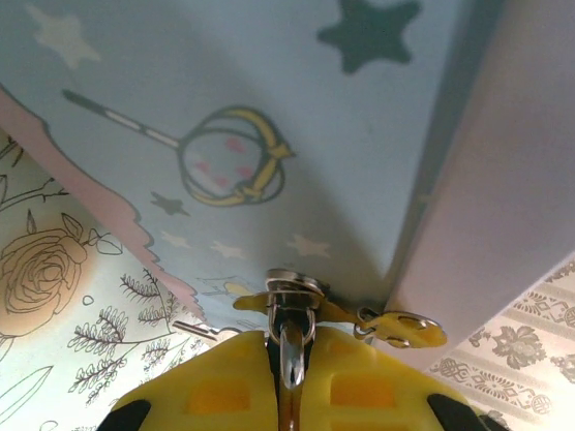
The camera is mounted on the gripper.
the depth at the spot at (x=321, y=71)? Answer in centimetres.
4.0 centimeters
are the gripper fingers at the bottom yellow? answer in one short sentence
yes, the gripper fingers are yellow.
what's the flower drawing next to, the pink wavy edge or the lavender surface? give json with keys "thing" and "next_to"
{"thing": "flower drawing", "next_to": "pink wavy edge"}
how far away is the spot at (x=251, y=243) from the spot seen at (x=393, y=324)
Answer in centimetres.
3.2 centimeters
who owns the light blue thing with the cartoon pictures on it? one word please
unknown
